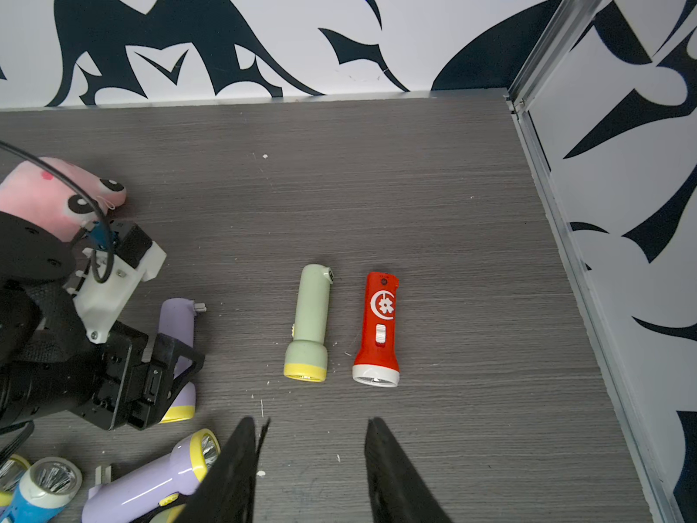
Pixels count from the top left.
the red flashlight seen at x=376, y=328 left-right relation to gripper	Right
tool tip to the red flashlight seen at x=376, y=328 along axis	18.5 cm
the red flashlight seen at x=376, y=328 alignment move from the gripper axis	6.0 cm right, 10.7 cm down
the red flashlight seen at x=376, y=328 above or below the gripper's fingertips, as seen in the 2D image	Above
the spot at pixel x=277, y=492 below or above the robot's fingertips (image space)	Below
